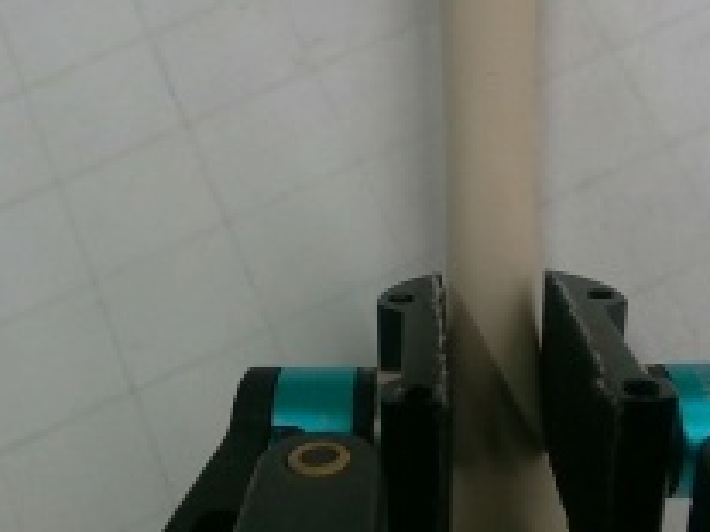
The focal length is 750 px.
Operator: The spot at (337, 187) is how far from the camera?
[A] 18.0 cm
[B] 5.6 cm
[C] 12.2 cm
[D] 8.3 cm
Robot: [C]
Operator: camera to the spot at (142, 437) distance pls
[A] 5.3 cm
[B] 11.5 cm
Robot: [B]
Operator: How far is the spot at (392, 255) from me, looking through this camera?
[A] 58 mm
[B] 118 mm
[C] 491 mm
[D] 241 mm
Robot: [B]
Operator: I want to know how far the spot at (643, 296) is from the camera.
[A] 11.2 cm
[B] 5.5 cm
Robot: [A]
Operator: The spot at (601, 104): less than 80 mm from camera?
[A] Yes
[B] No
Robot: [B]
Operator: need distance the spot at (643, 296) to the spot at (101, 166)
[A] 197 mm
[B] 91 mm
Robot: [B]
